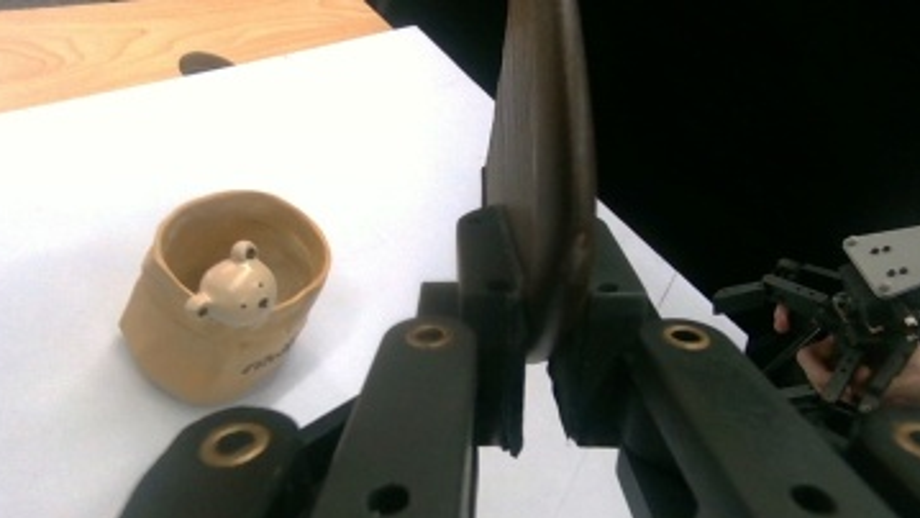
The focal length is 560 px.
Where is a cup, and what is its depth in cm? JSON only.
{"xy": [224, 301], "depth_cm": 20.9}
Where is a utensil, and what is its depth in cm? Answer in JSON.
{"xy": [536, 155], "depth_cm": 8.0}
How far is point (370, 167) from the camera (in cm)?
44.1
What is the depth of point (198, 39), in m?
0.45
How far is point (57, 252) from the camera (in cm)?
28.1
